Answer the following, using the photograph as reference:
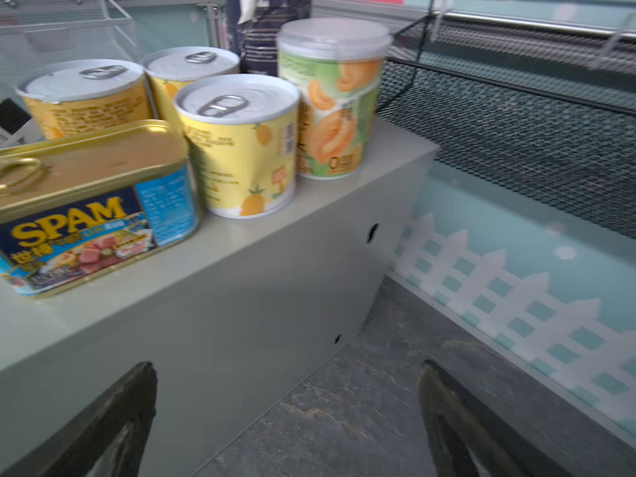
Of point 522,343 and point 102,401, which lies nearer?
point 102,401

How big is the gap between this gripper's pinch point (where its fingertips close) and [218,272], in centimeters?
8.0

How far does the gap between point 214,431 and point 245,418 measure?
0.180 feet

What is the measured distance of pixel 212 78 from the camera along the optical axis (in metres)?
0.17

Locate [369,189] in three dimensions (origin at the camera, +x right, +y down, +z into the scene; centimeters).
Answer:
(4.0, -3.7, 22.1)

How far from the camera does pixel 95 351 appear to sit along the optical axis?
0.409ft

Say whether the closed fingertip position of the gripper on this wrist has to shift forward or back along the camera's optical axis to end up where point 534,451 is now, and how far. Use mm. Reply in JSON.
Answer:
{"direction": "back", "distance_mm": 33}

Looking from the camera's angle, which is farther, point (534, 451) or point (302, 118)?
point (302, 118)

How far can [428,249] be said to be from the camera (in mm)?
569

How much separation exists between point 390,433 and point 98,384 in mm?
407

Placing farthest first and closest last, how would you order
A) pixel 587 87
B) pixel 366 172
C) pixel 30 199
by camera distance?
pixel 587 87 > pixel 366 172 > pixel 30 199

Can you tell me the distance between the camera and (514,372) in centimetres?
50.8

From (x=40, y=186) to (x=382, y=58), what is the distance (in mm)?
191

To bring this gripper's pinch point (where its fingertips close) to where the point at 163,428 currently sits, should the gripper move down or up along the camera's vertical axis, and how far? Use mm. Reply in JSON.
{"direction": "down", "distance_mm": 106}

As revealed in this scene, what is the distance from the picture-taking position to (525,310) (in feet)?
1.66

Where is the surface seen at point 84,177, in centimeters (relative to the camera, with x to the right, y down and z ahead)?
(-10.6, -2.6, 10.8)

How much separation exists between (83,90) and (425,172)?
286mm

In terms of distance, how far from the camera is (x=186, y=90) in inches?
6.19

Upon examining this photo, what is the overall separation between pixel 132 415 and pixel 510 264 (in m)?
0.55

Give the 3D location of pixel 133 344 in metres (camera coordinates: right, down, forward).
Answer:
(-0.103, 0.055, 0.139)

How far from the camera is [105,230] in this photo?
4.70 inches

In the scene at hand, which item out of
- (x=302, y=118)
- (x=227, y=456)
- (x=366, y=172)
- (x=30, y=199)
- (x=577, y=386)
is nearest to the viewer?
(x=30, y=199)

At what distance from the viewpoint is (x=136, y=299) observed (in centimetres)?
12.6

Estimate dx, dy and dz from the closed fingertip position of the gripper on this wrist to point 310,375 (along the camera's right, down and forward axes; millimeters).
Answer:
(-3, 165, 358)

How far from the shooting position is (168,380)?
0.18 metres

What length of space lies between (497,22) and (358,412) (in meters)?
0.51
